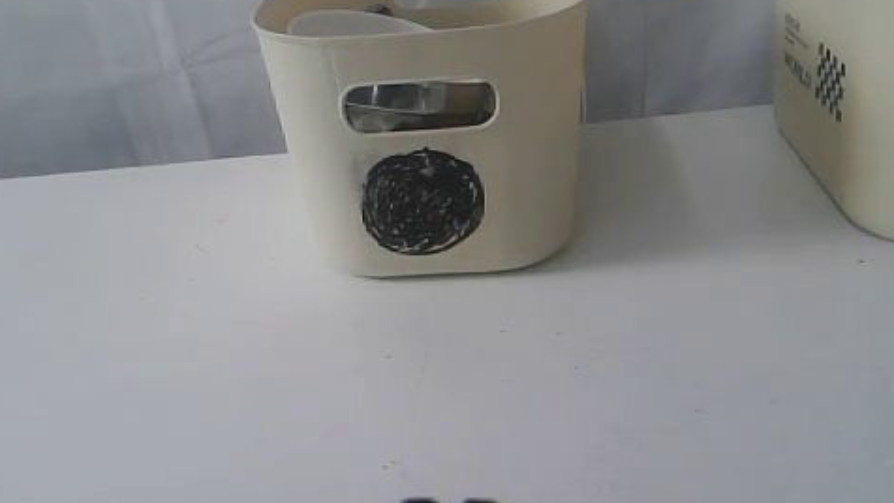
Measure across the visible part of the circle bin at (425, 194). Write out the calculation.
True span ≈ 15.7 cm
Opposite edges: (280, 115), (581, 91)
Span in pixels = √((581 - 280)² + (115 - 91)²) = 302 px
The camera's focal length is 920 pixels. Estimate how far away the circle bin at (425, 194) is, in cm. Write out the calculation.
Depth = focal length · true span / span in pixels = 920 · 15.7 / 302 = 47.8 cm
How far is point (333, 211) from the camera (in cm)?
50.9
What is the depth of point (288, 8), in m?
0.541
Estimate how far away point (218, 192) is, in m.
0.669
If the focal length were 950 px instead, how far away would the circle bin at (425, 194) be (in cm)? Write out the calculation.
Depth = focal length · true span / span in pixels = 950 · 15.7 / 302 = 49.4 cm
